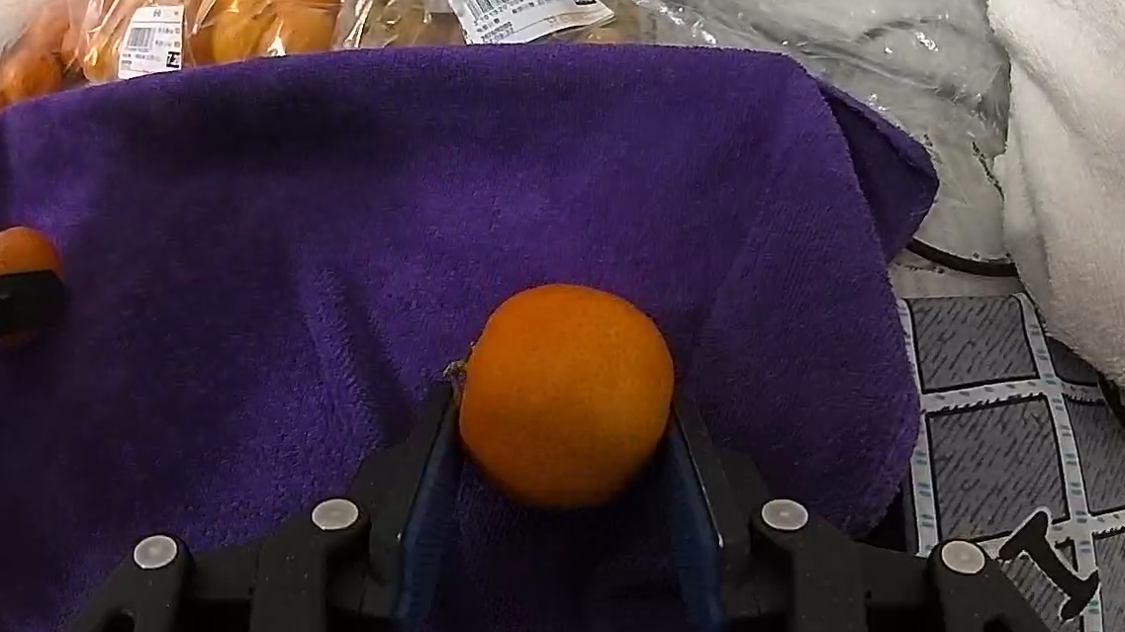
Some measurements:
Prompt: How wide is the glossy orange fruit at (565,400) where the fingers would close on it? Measure in cm.
Response: About 3.5 cm.

Prompt: Estimate depth: the glossy orange fruit at (565,400). Measure in cm.
Response: About 9.3 cm.

